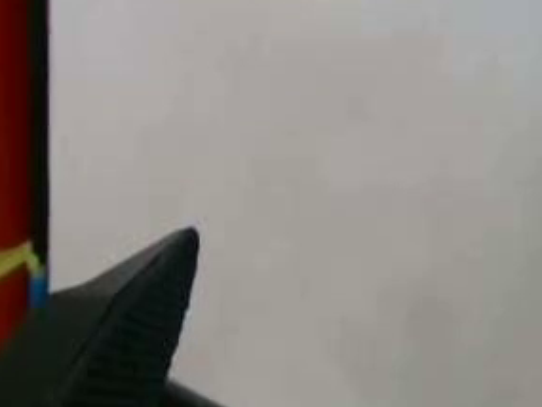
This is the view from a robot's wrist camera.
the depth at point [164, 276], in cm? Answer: approximately 11.4 cm
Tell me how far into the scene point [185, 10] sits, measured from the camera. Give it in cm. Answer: approximately 56.1 cm
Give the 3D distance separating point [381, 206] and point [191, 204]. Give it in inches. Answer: approximately 7.4 in
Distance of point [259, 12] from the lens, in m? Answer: approximately 0.533 m
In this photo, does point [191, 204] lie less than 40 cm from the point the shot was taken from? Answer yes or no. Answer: no
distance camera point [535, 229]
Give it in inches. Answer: approximately 18.9 in
